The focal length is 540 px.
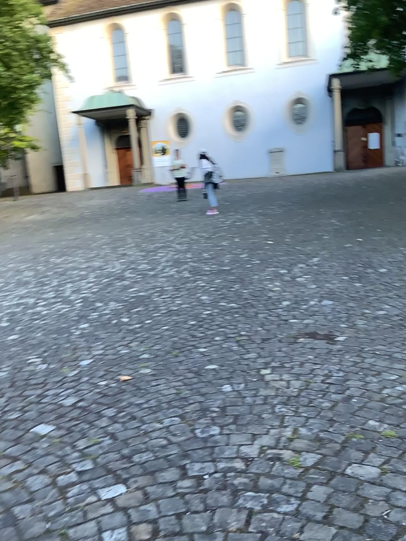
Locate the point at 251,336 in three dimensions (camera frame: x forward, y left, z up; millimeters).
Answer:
(3892, -346, -478)

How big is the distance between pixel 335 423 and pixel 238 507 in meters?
0.75

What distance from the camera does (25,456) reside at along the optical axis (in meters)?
2.31

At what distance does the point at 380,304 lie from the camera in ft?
14.3

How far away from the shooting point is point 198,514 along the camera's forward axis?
1.77 meters

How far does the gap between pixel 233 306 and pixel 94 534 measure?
322cm

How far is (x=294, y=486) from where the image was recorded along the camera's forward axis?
1894 mm

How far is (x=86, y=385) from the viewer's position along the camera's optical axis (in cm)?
318

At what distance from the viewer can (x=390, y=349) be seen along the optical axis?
10.8 feet

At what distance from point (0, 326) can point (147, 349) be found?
185 centimetres

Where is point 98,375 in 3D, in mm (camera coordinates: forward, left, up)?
(3354, 645, -651)

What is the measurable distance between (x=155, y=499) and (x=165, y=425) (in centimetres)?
63

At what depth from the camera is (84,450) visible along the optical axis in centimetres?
230

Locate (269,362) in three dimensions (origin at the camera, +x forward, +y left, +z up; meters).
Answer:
(3.31, -0.40, -0.56)

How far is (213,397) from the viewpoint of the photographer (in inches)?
110

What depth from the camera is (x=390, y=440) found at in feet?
7.10
